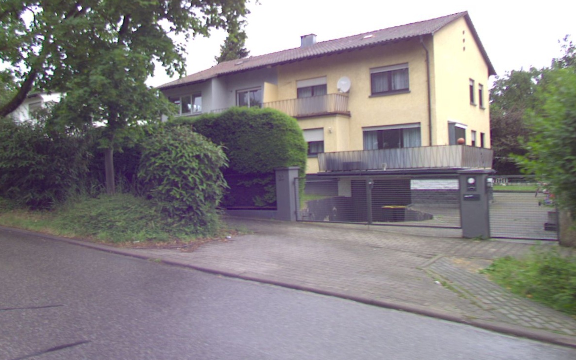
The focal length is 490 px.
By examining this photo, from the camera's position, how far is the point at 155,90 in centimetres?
980

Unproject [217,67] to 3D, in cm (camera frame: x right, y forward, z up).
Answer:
(-532, 3594, 822)

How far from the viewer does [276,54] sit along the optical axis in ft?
108

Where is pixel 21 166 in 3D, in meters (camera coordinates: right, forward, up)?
(-6.97, 12.20, 0.33)

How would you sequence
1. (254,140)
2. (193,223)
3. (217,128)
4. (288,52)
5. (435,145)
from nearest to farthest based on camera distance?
(193,223) → (254,140) → (217,128) → (435,145) → (288,52)

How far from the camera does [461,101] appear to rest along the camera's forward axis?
86.4 ft

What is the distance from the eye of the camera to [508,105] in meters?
57.3

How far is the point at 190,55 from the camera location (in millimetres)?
12672

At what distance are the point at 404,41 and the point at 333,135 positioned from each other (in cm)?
546

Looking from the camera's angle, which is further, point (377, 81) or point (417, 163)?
point (377, 81)

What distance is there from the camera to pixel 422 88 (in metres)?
23.1

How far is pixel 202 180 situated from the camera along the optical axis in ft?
32.7

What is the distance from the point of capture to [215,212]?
10.2 metres

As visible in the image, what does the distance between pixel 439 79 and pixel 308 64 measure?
6.91m

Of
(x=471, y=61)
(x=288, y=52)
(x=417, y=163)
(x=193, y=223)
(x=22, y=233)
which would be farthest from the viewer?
(x=288, y=52)

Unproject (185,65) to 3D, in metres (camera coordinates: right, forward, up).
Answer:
(-2.63, 12.28, 2.88)

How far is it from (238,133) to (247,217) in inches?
84.6

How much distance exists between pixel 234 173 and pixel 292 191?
6.29 ft

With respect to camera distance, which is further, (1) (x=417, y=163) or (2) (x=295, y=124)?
(1) (x=417, y=163)

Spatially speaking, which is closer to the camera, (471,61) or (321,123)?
(321,123)

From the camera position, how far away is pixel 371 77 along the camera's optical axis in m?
24.7

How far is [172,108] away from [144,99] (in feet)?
2.13

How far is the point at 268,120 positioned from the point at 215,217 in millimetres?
3306
